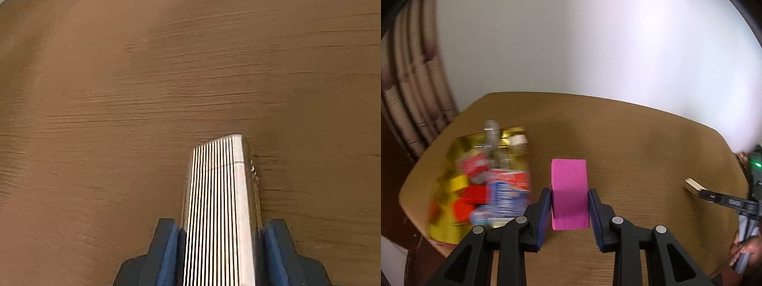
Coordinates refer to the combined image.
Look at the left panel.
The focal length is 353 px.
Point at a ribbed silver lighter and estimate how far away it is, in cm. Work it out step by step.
Pixel: (219, 226)
Edges: (182, 235), (259, 235)
Size in the image = 259 − 182 = 77 px
True size ≈ 2.6 cm
Distance from the camera = focal length × true size ÷ size in the image = 353 × 2.6 ÷ 77 = 11.9 cm
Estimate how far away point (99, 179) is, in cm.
20.0
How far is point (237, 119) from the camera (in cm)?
17.7
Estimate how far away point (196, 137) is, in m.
0.18
